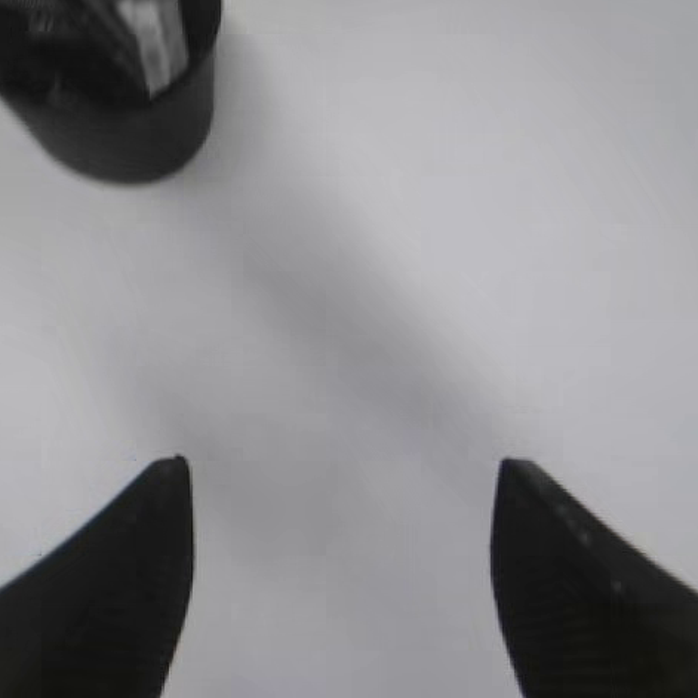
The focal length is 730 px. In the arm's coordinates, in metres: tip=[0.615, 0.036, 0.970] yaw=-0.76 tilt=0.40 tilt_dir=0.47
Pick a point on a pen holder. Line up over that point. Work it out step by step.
Pen holder: pixel (129, 145)
Where the gripper would land: (269, 396)
Error right in the picture: about -0.050 m
Error up in the picture: about 0.088 m
Picture right, in the arm's axes = (cos(yaw), sin(yaw)) = (cos(-0.76), sin(-0.76)) = (0.725, -0.689)
Picture up, in the arm's axes = (-sin(yaw), cos(yaw)) = (0.689, 0.725)
Move = error right * picture right + error up * picture up = -0.050 * (0.725, -0.689) + 0.088 * (0.689, 0.725) = (0.024, 0.098) m
Target = tip + move = (0.615, 0.036) + (0.024, 0.098) = (0.639, 0.134) m
Length of the move = sqrt(0.024^2 + 0.098^2) = 0.101 m
Lined up before moving (within 0.02 m)? 0.101 >= 0.02, so no
